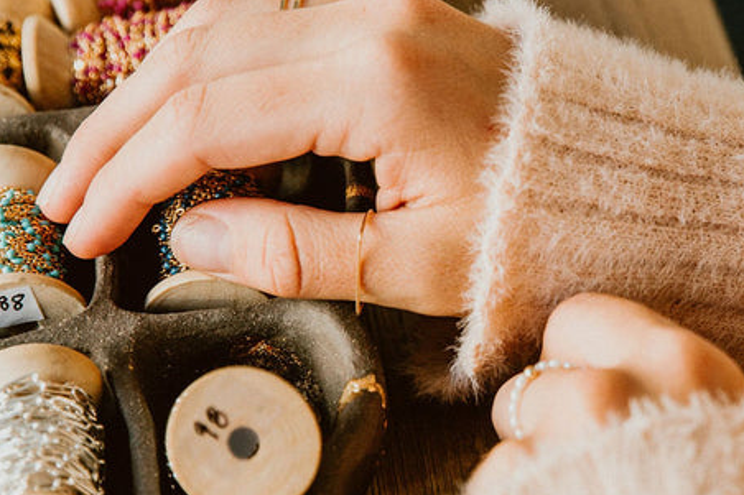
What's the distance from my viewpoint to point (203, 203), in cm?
roughly 39.7 cm
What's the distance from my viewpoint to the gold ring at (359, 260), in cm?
roughly 38.9 cm
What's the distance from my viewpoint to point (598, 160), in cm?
roughly 40.1 cm
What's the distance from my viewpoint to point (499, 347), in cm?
roughly 40.1 cm
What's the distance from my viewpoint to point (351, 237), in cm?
roughly 38.9 cm
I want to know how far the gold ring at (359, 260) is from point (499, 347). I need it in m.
roughly 0.038 m
